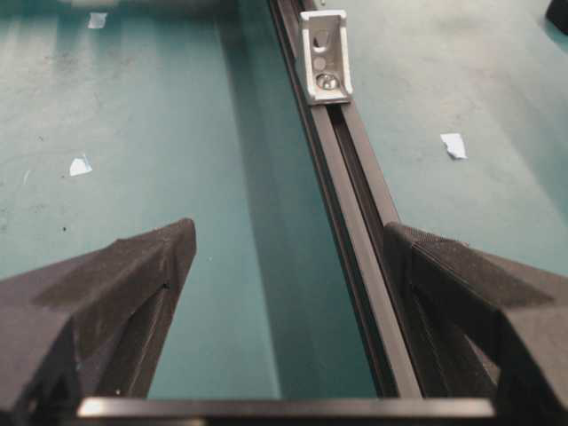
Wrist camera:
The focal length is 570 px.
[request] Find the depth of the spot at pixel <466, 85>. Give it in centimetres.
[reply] 31.1
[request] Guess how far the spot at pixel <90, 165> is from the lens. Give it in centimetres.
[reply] 25.6
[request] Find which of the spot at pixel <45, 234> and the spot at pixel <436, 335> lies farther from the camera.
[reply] spot at pixel <45, 234>
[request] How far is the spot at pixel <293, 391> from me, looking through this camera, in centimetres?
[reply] 19.0
